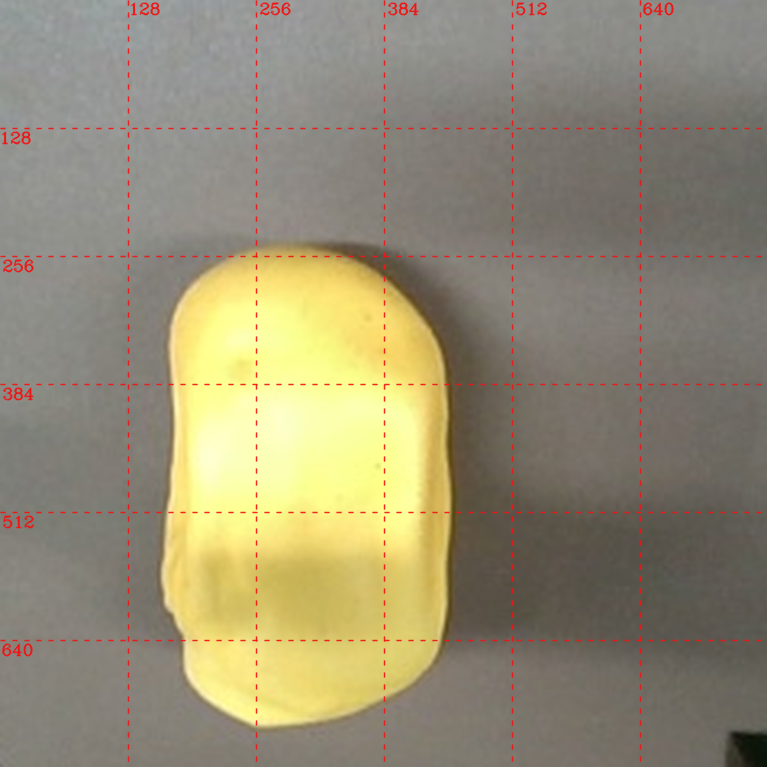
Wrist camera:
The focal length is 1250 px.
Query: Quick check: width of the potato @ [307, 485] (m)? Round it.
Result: Roughly 0.05 meters.
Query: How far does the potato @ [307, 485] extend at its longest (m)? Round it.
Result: Roughly 0.08 meters.
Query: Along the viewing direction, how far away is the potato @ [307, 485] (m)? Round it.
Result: Roughly 0.21 meters.
